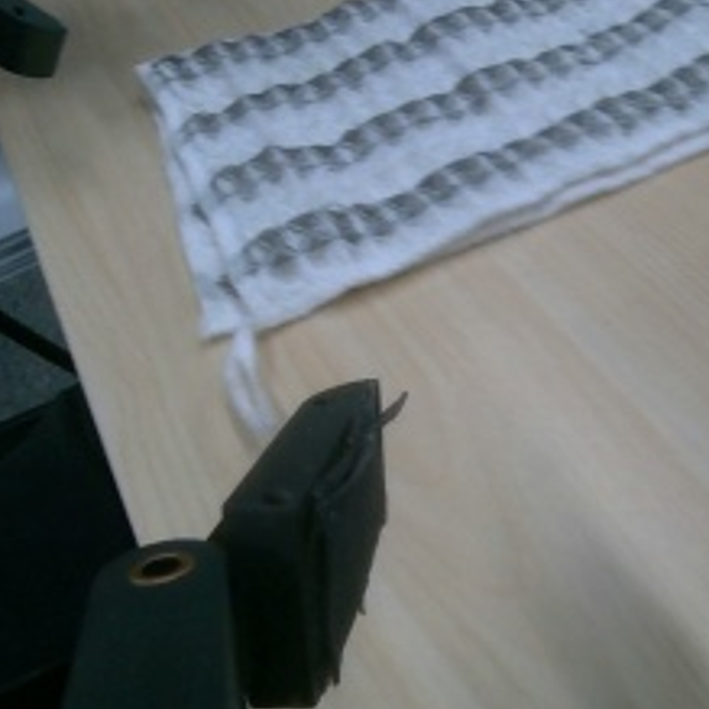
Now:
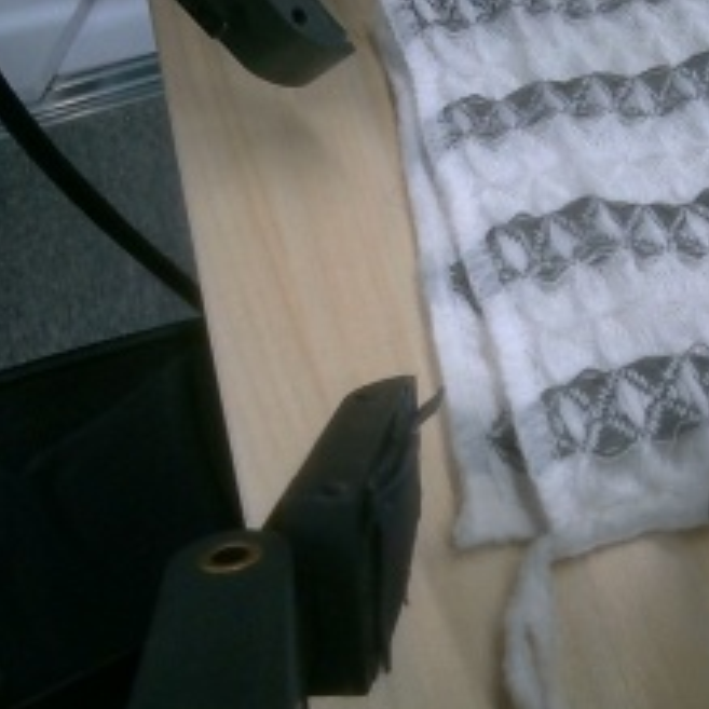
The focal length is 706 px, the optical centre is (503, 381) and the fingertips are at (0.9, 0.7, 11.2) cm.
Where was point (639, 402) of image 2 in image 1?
[297, 238]
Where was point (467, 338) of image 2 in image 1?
[202, 237]
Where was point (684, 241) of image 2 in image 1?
[332, 160]
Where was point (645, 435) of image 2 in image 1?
[300, 252]
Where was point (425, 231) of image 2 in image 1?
[177, 192]
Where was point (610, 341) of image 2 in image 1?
[281, 214]
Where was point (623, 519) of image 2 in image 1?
[297, 303]
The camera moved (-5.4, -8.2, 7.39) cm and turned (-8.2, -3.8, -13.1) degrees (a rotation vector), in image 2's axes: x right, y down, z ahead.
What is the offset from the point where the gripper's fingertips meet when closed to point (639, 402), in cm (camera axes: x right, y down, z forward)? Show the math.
Match in image 1: (297, 238)
Lens distortion: small
With the camera's turn undone = (297, 238) rotated by (8.2, 3.8, 13.1) degrees = (389, 93)
Shift in y = 93 - 402 = -309 px
Pixels from centre = 93 - 381 = -288 px
Depth = (focal length * move down - pixels from centre * move ahead) / shift = (706 * (-8.2) - (-288) * 7.39) / (-309) = (-5789.2 - (-2128.32)) / (-309) = -3660.88 / (-309) = 11.8 cm
Right of the camera = (x - centre x) * depth / focal length = (639 - 503) * 11.8 / 706 = 2.3 cm
Down from the camera = (y - centre y) * depth / focal length = (402 - 381) * 11.8 / 706 = 0.4 cm
From the fingertips = (right, down, depth) - fingertips = (2.3, 0.4, 11.8) - (0.9, 0.7, 11.2) = (1.4, -0.3, 0.6) cm
Between the fingers? maybe
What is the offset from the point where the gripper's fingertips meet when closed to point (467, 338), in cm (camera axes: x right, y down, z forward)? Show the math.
Match in image 1: (202, 237)
Lens distortion: small
With the camera's turn undone = (202, 237) rotated by (8.2, 3.8, 13.1) degrees = (295, 72)
Shift in y = 72 - 338 = -266 px
Pixels from centre = 72 - 381 = -309 px
Depth = (focal length * move down - pixels from centre * move ahead) / shift = (706 * (-8.2) - (-309) * 7.39) / (-266) = (-5789.2 - (-2283.51)) / (-266) = -3505.69 / (-266) = 13.2 cm
Right of the camera = (x - centre x) * depth / focal length = (467 - 503) * 13.2 / 706 = -0.7 cm
Down from the camera = (y - centre y) * depth / focal length = (338 - 381) * 13.2 / 706 = -0.8 cm
From the fingertips = (right, down, depth) - fingertips = (-0.7, -0.8, 13.2) - (0.9, 0.7, 11.2) = (-1.6, -1.5, 2.0) cm
Between the fingers? no
